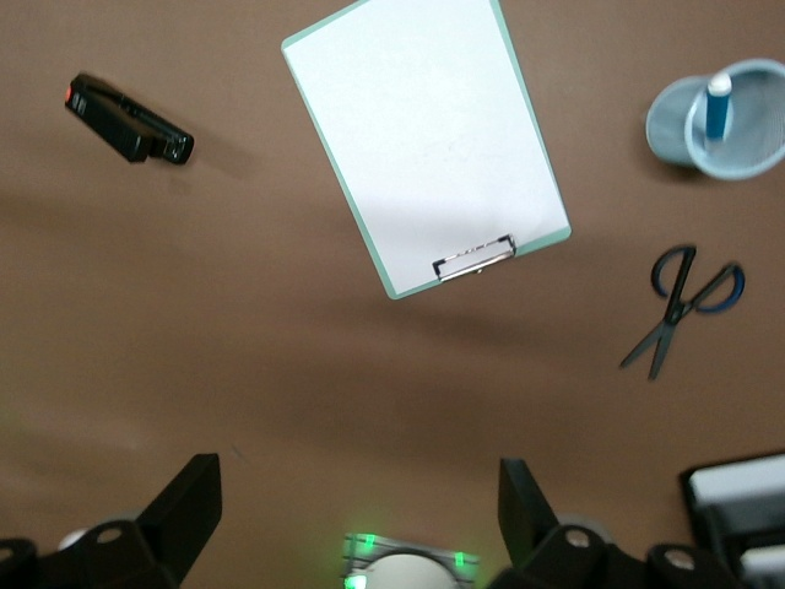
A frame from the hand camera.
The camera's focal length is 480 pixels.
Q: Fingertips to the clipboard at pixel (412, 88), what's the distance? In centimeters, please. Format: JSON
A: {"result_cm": 43.9}
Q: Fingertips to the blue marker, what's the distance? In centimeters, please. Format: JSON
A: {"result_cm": 39.8}
